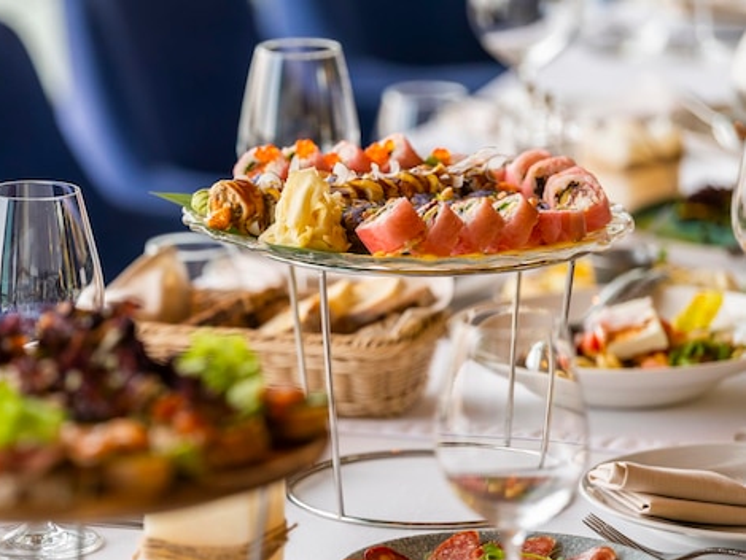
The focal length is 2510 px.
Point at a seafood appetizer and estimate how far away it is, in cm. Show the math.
Location: (404, 201)
Edge pixels: (194, 194), (608, 204)
Size in pixels = sqrt((608 - 194)^2 + (204 - 194)^2) = 414 px
Physical size ≈ 26.9 cm
Depth = focal length * physical size / size in pixels = 2510 * 26.9 / 414 = 163.1 cm
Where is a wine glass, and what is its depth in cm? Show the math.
Location: (29, 285)
Edge pixels: (32, 180), (38, 559)
Size in pixels = sqrt((38 - 32)^2 + (559 - 180)^2) = 379 px
Physical size ≈ 23.6 cm
Depth = focal length * physical size / size in pixels = 2510 * 23.6 / 379 = 156.3 cm
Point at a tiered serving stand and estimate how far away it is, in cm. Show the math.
Location: (400, 269)
Edge pixels: (288, 482), (616, 206)
Size in pixels = sqrt((616 - 288)^2 + (482 - 206)^2) = 429 px
Physical size ≈ 26.8 cm
Depth = focal length * physical size / size in pixels = 2510 * 26.8 / 429 = 156.8 cm
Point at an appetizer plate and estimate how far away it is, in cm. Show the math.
Location: (425, 263)
Edge pixels: (183, 221), (625, 234)
Size in pixels = sqrt((625 - 183)^2 + (234 - 221)^2) = 442 px
Physical size ≈ 27.6 cm
Depth = focal length * physical size / size in pixels = 2510 * 27.6 / 442 = 156.7 cm
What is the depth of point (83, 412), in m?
1.257
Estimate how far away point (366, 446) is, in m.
1.845
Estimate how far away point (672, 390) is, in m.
1.895
